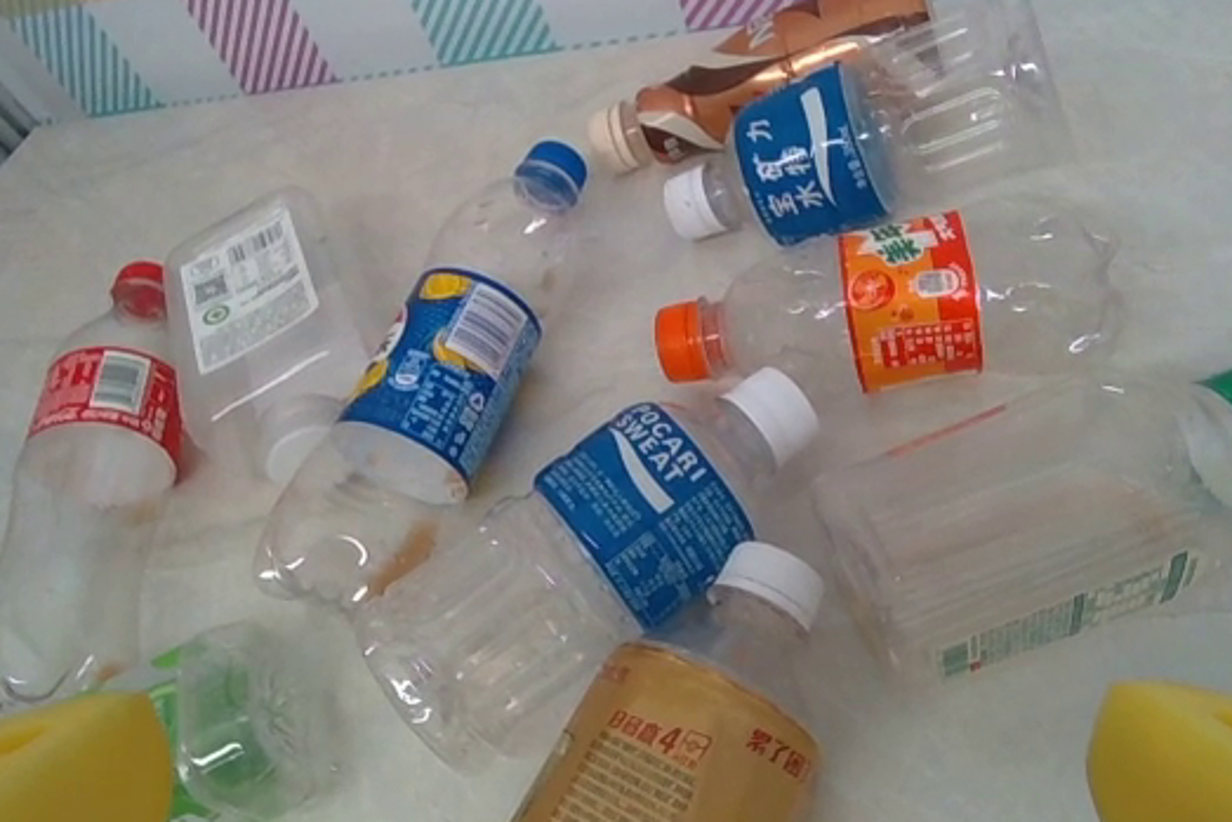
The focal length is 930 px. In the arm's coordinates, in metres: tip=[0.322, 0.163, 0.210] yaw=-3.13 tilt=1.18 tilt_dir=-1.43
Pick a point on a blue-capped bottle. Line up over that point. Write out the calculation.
Blue-capped bottle: pixel (356, 519)
Going straight down, the gripper lands: below the picture
Gap right in the picture: about -0.141 m
Gap up in the picture: about 0.141 m
Picture right, in the arm's axes = (cos(yaw), sin(yaw)) = (cos(-3.13), sin(-3.13)) = (-1.000, -0.012)
Picture up, in the arm's axes = (-sin(yaw), cos(yaw)) = (0.012, -1.000)
Move = gap right * picture right + gap up * picture up = -0.141 * (-1.000, -0.012) + 0.141 * (0.012, -1.000) = (0.143, -0.139) m
Target = tip + move = (0.322, 0.163) + (0.143, -0.139) = (0.465, 0.024) m
Distance to move = sqrt(0.143^2 + (-0.139)^2) = 0.199 m
Lined up before moving (within 0.02 m)? 0.199 >= 0.02, so no
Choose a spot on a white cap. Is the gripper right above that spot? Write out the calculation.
White cap: pixel (766, 396)
Going straight down, the gripper lands: below the picture
Gap right in the picture: about 0.005 m
Gap up in the picture: about 0.162 m
Picture right, in the arm's axes = (cos(yaw), sin(yaw)) = (cos(-3.13), sin(-3.13)) = (-1.000, -0.012)
Picture up, in the arm's axes = (-sin(yaw), cos(yaw)) = (0.012, -1.000)
Move = gap right * picture right + gap up * picture up = 0.005 * (-1.000, -0.012) + 0.162 * (0.012, -1.000) = (-0.003, -0.162) m
Target = tip + move = (0.322, 0.163) + (-0.003, -0.162) = (0.319, 0.001) m
Distance to move = sqrt((-0.003)^2 + (-0.162)^2) = 0.162 m
Lined up (within 0.02 m)? 0.162 >= 0.02, so no
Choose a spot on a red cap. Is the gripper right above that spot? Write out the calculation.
Red cap: pixel (677, 326)
Going straight down, the gripper lands: below the picture
Gap right in the picture: about -0.025 m
Gap up in the picture: about 0.207 m
Picture right, in the arm's axes = (cos(yaw), sin(yaw)) = (cos(-3.13), sin(-3.13)) = (-1.000, -0.012)
Picture up, in the arm's axes = (-sin(yaw), cos(yaw)) = (0.012, -1.000)
Move = gap right * picture right + gap up * picture up = -0.025 * (-1.000, -0.012) + 0.207 * (0.012, -1.000) = (0.027, -0.207) m
Target = tip + move = (0.322, 0.163) + (0.027, -0.207) = (0.349, -0.044) m
Distance to move = sqrt(0.027^2 + (-0.207)^2) = 0.209 m
Lined up (within 0.02 m)? 0.209 >= 0.02, so no
